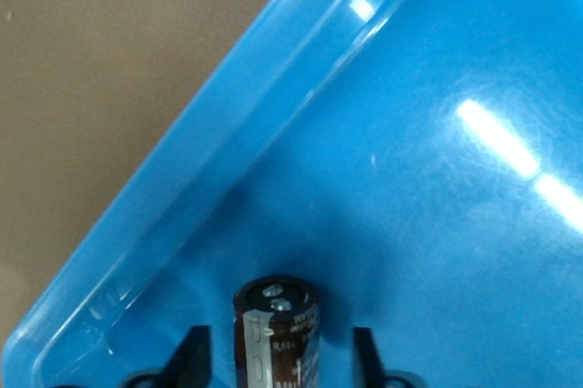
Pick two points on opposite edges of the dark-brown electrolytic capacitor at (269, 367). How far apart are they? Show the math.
Actual span ≈ 2.8 cm
Edges: (235, 367), (318, 367)
Span in the image = 318 − 235 = 83 px
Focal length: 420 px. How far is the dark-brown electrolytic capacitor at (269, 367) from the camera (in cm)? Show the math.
Distance = focal length × actual span ÷ span in the image = 420 × 2.8 ÷ 83 = 14.2 cm
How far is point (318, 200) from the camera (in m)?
0.145
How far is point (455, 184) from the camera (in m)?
0.140
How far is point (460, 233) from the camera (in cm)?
14.5
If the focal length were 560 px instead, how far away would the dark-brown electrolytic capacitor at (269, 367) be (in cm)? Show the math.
Distance = focal length × actual span ÷ span in the image = 560 × 2.8 ÷ 83 = 18.9 cm
